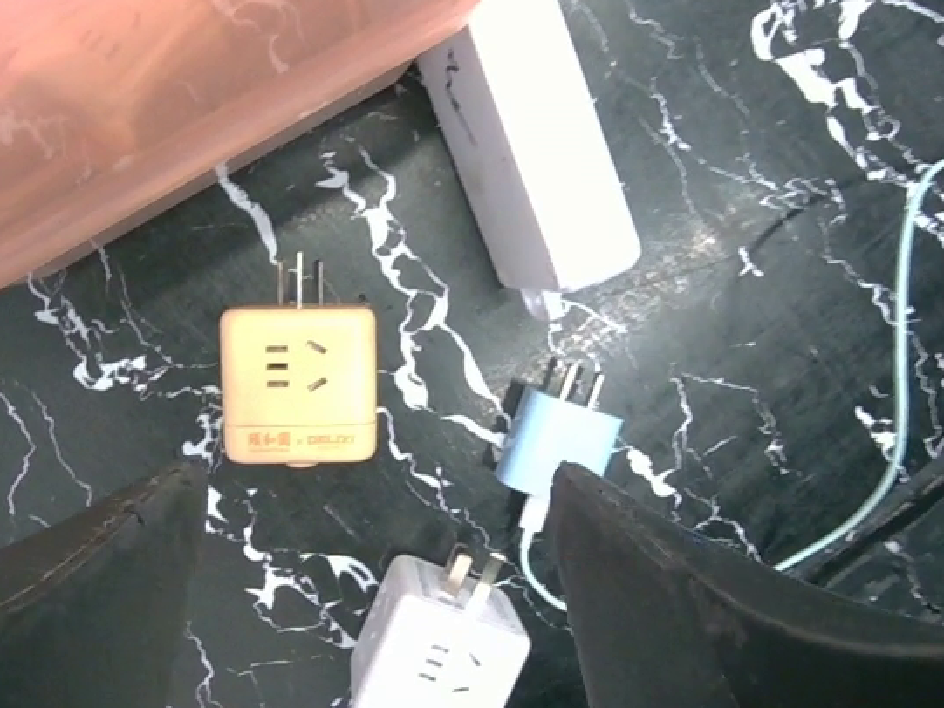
Q: If every pixel's x is replaced by image width minus x, does the light blue plug then sit to the left or right of the orange cube socket at x=299, y=384?
[1] right
[2] left
A: [2]
Q: Suppose someone at the camera is told the light blue plug is leftward of the orange cube socket at x=299, y=384. Were they told the truth?
[1] no
[2] yes
A: [1]
Q: Which of the white cube socket at x=438, y=658 or the orange cube socket at x=299, y=384 has the larger y coordinate if y increases upward in the image?
[1] the orange cube socket
[2] the white cube socket
A: [1]
